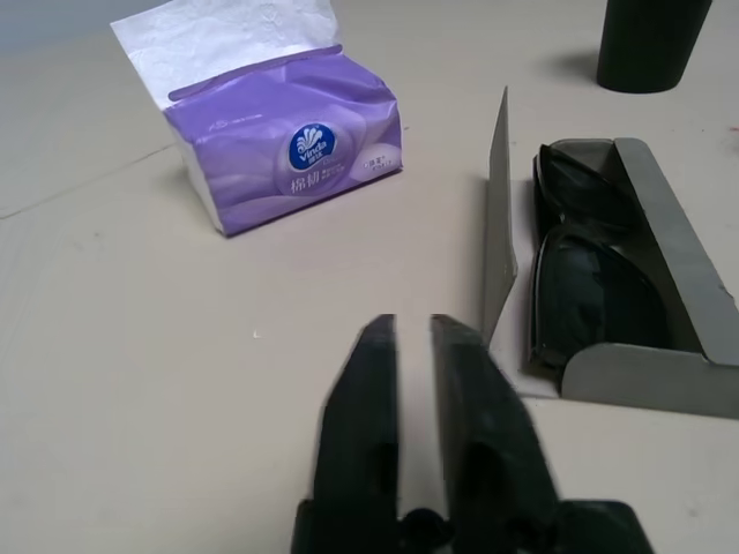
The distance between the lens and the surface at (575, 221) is 19.3 centimetres.
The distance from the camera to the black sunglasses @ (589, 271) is 17.2 centimetres.
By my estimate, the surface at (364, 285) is 21.5 centimetres from the camera.
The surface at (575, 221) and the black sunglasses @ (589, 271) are 3.1 centimetres apart.
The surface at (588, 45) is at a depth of 44.8 centimetres.
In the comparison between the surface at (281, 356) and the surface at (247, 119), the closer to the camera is the surface at (281, 356).
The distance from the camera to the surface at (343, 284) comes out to 21.7 centimetres.
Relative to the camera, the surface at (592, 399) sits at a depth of 15.3 centimetres.
